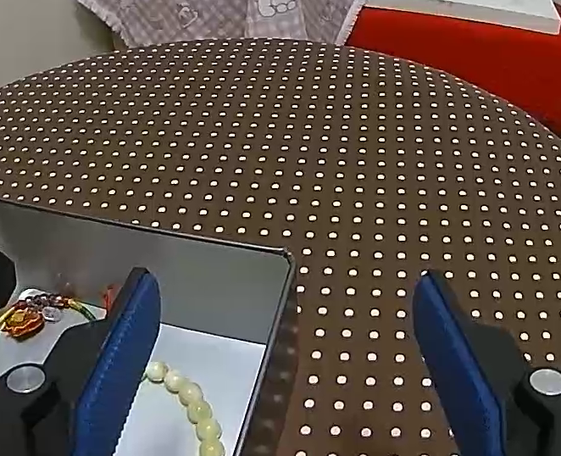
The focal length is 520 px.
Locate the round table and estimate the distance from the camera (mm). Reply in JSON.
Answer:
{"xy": [370, 147], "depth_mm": 320}

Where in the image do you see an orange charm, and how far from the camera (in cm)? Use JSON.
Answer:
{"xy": [24, 317], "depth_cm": 22.4}

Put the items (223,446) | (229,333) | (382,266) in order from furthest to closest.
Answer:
(382,266) > (229,333) > (223,446)

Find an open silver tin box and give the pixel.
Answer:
[269,308]

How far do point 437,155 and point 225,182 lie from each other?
0.426ft

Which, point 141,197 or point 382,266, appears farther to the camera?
point 141,197

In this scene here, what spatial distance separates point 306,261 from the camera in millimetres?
260

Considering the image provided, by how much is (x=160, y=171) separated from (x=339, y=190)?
4.24 inches

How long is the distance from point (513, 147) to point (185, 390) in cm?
24.7

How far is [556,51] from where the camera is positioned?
118.6 cm

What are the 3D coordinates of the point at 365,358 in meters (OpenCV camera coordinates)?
(0.036, 0.057, 0.221)

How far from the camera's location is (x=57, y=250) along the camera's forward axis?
0.211 metres

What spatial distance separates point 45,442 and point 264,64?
0.363 m

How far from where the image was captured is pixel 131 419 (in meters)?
0.200

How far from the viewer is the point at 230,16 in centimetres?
97.3

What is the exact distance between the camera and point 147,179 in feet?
1.004

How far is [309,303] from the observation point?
0.242 m

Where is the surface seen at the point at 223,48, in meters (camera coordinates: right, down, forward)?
(-0.048, -0.149, 0.418)

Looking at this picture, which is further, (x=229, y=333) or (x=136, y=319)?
(x=229, y=333)

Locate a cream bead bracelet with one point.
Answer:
[193, 418]

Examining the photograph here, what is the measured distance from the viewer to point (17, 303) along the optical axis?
0.754ft
